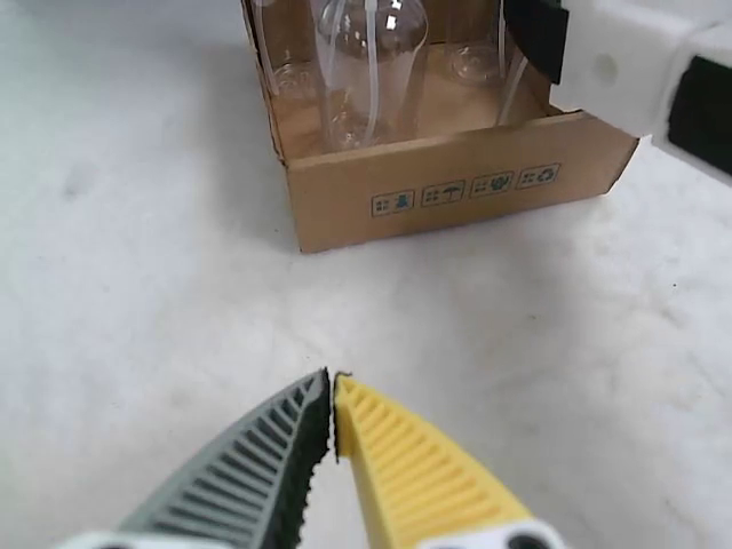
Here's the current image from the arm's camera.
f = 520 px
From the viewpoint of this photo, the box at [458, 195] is 24.2 cm away.
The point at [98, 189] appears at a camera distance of 29.3 cm.
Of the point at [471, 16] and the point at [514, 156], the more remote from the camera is the point at [471, 16].
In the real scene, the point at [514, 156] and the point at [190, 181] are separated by 17.5 cm, point to point.
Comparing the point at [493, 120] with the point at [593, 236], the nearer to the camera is the point at [593, 236].
